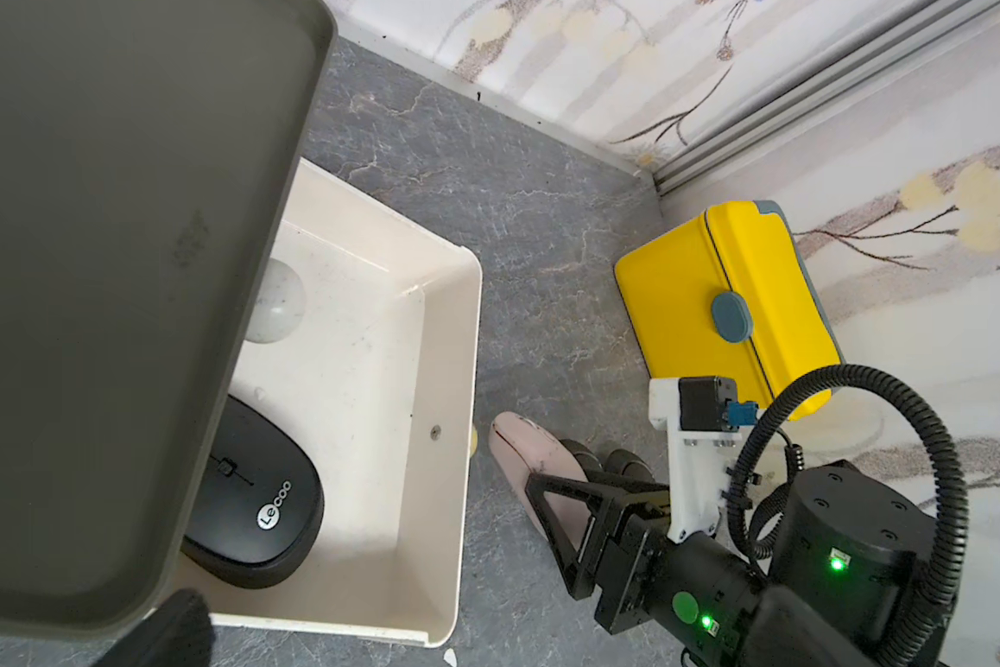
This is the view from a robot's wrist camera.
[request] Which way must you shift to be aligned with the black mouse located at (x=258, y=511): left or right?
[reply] left
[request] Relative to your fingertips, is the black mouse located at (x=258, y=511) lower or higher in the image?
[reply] higher
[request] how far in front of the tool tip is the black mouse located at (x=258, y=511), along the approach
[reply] 11.8 cm
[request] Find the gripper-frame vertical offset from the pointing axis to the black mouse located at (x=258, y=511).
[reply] down by 10.1 cm
